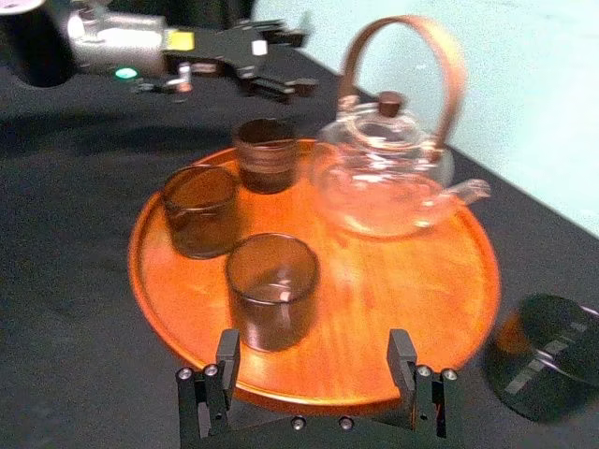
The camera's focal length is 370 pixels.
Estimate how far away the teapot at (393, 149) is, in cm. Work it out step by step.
True span ≈ 19.1 cm
Edge pixels: (368, 25), (410, 233)
Span in pixels = √((410 - 368)² + (233 - 25)²) = 212 px
Distance from the camera = focal length × true span / span in pixels = 370 × 19.1 / 212 = 33.3 cm
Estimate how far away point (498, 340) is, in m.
0.26
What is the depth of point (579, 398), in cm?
22.1
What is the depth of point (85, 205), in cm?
38.5
